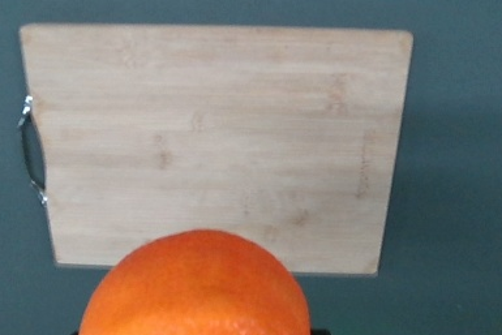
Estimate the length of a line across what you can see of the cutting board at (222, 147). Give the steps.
True span ≈ 32.7 cm
Opposite edges: (40, 143), (395, 152)
Span in the image = √((395 - 40)² + (152 - 143)²) = 355 px
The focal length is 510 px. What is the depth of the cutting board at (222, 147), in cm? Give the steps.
Depth = focal length × true span / span in the image = 510 × 32.7 / 355 = 47.0 cm
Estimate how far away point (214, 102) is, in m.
0.445
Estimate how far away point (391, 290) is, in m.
0.532
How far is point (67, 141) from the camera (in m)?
0.467
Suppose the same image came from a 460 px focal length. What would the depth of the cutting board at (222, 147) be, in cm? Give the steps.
Depth = focal length × true span / span in the image = 460 × 32.7 / 355 = 42.4 cm
